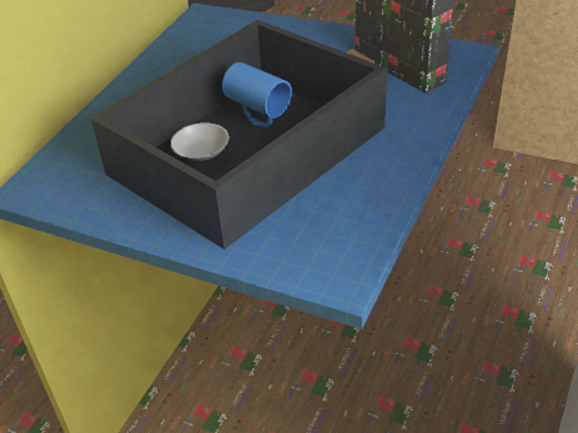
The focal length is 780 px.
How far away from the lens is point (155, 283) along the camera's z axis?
2.016 m

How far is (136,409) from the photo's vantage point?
81.38 inches

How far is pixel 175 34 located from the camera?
171.6 cm

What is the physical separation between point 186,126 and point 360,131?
30.8 cm

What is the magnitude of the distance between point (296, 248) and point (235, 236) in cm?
9.7

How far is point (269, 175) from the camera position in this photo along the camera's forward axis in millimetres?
1202

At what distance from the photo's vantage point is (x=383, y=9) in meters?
1.469

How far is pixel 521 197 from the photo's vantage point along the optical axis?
2.635m

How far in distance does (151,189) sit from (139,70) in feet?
1.467

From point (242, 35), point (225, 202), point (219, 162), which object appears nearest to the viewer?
point (225, 202)

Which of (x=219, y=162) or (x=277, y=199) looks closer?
(x=277, y=199)

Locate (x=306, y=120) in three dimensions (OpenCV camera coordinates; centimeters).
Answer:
(2.6, -15.0, 123.2)

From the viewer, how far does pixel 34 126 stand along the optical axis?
142.8 centimetres

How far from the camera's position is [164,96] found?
1365 mm

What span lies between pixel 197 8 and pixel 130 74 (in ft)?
0.966

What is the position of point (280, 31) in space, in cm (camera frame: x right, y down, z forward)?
(-1.7, -33.7, 144.6)

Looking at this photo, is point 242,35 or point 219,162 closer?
point 219,162
